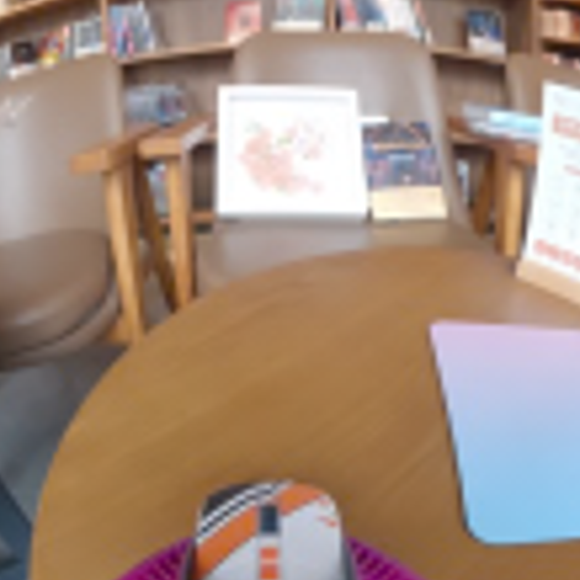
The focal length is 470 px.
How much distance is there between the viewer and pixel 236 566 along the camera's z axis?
0.391 feet

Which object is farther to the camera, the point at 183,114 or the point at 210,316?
the point at 183,114

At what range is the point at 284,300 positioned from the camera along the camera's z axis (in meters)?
0.420

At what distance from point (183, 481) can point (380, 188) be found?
753mm

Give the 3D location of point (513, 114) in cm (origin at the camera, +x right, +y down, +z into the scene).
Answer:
(37.6, -31.2, 68.6)

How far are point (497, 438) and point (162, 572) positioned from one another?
0.226 m

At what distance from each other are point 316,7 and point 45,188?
121.4 centimetres

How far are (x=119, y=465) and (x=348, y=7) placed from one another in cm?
177.8

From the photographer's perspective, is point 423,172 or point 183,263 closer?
point 183,263

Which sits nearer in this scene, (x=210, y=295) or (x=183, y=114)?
(x=210, y=295)

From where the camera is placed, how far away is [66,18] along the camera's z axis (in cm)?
162.6

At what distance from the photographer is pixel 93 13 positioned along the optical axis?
5.378 ft

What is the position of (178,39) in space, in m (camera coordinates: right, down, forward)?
(-0.465, -1.118, 1.787)

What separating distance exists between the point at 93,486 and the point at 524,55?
3.981 ft

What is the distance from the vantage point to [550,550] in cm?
19.0

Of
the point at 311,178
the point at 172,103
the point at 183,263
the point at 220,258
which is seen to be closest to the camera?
the point at 220,258

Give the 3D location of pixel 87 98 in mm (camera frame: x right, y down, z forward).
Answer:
(-440, -448, 913)

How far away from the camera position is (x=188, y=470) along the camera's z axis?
252mm

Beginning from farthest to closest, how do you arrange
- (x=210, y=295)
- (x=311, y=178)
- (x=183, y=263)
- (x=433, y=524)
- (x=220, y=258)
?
(x=311, y=178) → (x=183, y=263) → (x=220, y=258) → (x=210, y=295) → (x=433, y=524)

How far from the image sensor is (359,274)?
0.465 meters

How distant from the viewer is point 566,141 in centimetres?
38.1

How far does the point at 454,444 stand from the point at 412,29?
177.7 cm

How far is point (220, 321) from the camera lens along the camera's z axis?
391 millimetres
